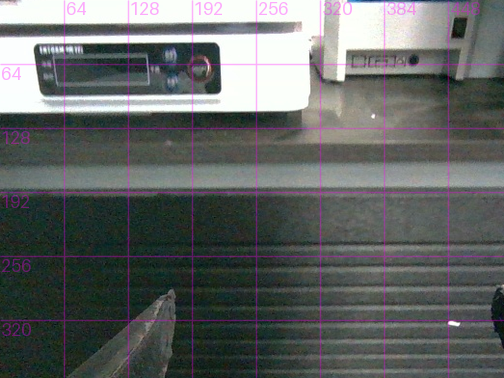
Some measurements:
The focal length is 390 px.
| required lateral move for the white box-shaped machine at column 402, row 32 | right |
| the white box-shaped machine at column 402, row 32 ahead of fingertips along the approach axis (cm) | 40.1 |
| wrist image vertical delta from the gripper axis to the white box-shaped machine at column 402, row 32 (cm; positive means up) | 3.2 |
